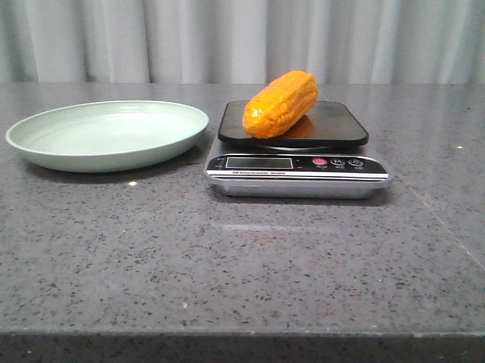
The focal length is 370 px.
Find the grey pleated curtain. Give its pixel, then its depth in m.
(43, 42), 0.734 m
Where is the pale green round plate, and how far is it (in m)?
(62, 138), 0.425 m
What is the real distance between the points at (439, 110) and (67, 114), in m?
0.707
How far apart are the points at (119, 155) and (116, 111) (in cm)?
19.5
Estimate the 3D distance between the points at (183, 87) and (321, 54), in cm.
28.6
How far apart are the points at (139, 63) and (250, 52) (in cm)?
22.7
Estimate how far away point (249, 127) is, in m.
0.295
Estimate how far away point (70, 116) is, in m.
0.455
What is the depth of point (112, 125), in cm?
47.1
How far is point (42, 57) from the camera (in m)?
0.747
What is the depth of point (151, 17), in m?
0.777
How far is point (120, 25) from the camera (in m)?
0.720
